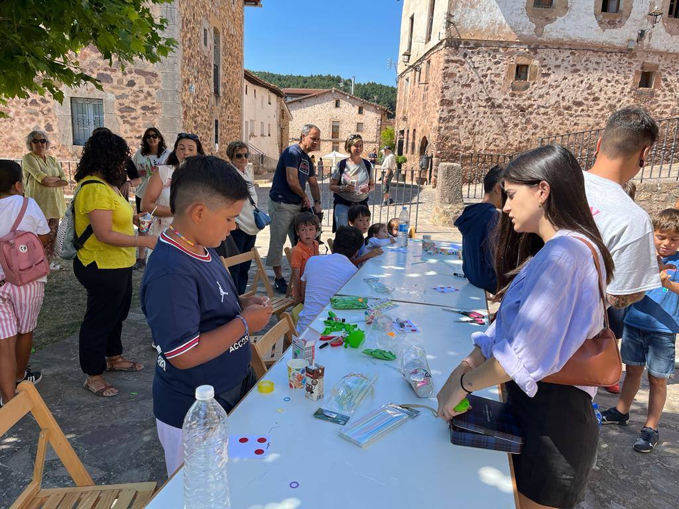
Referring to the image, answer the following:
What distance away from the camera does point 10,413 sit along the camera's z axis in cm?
160

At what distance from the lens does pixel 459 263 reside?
4.43 m

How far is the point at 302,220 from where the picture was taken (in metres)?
4.38

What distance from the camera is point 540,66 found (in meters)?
14.8

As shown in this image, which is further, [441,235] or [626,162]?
[441,235]

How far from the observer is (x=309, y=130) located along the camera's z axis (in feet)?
17.0

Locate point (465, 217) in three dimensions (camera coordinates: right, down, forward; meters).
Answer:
(0.95, -0.28, 3.32)

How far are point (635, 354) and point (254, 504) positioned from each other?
9.23ft

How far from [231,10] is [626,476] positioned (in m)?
16.8

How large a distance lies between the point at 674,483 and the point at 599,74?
15857 millimetres

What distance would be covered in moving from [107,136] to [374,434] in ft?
8.98

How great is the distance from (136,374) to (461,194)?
794 centimetres

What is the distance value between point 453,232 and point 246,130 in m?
18.3

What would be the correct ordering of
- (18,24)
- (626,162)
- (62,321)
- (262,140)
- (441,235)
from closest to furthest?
1. (626,162)
2. (18,24)
3. (62,321)
4. (441,235)
5. (262,140)

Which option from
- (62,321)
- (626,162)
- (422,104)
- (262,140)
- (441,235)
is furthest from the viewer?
(262,140)

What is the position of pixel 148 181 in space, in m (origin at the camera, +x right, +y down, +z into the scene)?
(-1.78, -0.68, 4.10)

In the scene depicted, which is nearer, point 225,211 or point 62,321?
point 225,211

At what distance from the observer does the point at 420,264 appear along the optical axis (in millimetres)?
4359

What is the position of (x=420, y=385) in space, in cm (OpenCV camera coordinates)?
(35, 56, 188)

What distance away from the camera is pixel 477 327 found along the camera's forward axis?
269 cm

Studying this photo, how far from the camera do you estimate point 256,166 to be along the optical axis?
23.7 meters

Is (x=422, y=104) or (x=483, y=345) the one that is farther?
(x=422, y=104)

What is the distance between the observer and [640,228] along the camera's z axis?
2035mm
